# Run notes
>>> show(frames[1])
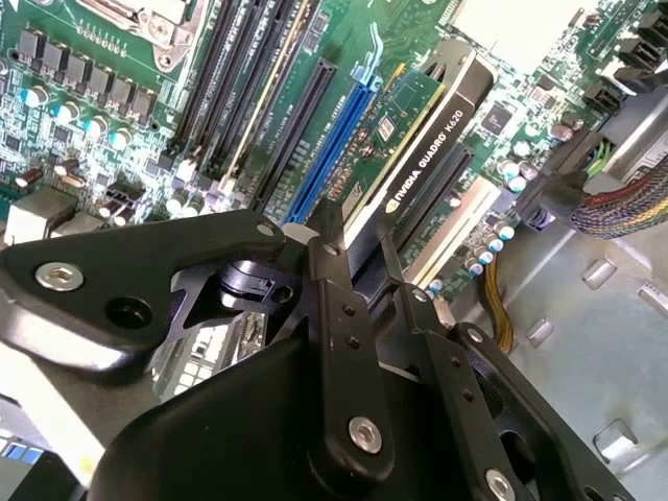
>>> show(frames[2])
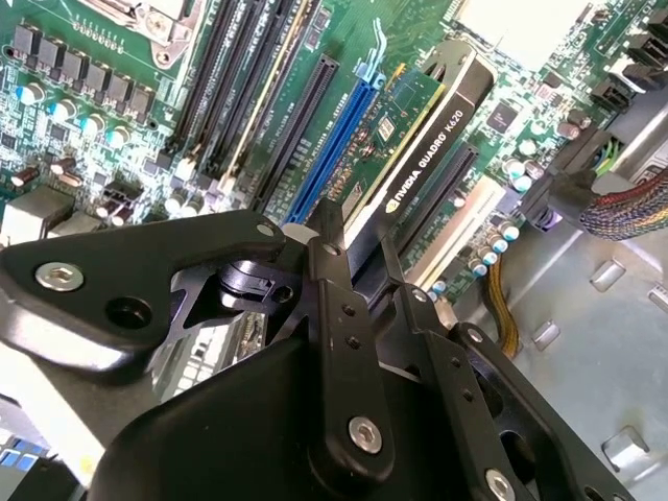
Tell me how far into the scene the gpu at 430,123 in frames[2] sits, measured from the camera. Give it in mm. approx. 122 millimetres
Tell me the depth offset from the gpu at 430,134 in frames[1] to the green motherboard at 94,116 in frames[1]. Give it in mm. approx. 83 millimetres
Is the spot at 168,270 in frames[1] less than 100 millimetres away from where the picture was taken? yes
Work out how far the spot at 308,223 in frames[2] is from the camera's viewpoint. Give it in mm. approx. 144 millimetres
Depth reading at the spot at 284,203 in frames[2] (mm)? approx. 222 millimetres
